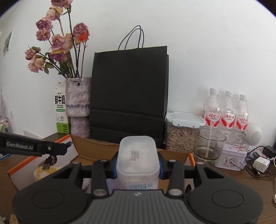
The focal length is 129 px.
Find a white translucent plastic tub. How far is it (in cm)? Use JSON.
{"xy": [138, 155], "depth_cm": 11.1}
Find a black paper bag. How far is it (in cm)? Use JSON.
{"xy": [129, 95], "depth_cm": 36.8}
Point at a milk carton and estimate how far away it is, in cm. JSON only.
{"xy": [60, 106], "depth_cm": 48.2}
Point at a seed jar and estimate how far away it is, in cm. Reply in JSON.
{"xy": [181, 138], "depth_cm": 35.3}
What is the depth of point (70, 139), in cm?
32.7
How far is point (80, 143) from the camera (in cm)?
33.3
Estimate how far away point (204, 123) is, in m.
0.33
